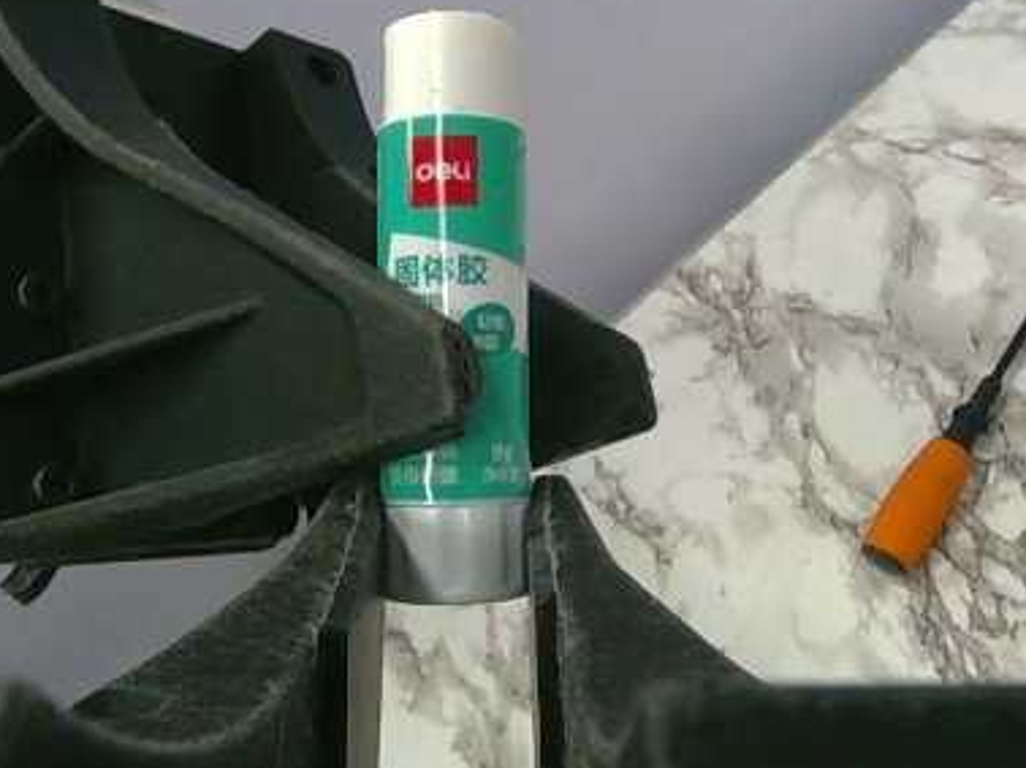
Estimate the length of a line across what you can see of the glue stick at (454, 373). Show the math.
Physical size ≈ 7.4 cm
Edges: (450, 14), (457, 603)
Size in pixels = √((457 − 450)² + (603 − 14)²) = 589 px
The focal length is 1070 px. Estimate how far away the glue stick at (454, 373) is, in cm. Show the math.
Depth = focal length × physical size ÷ size in pixels = 1070 × 7.4 ÷ 589 = 13.4 cm
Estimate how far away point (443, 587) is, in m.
0.127
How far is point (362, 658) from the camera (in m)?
0.111
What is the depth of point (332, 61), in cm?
22.0
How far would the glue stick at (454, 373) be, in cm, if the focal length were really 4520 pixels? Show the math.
Depth = focal length × physical size ÷ size in pixels = 4520 × 7.4 ÷ 589 = 56.8 cm
